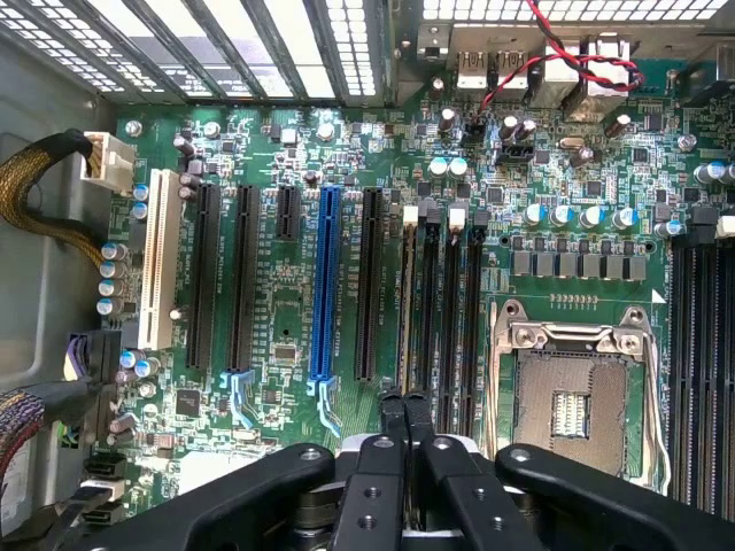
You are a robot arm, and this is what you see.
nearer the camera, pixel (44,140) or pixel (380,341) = pixel (44,140)
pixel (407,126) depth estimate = 8.7 inches
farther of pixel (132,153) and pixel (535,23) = pixel (132,153)
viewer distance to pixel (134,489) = 8.7 inches
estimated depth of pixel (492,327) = 8.3 inches
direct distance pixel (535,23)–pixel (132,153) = 7.7 inches
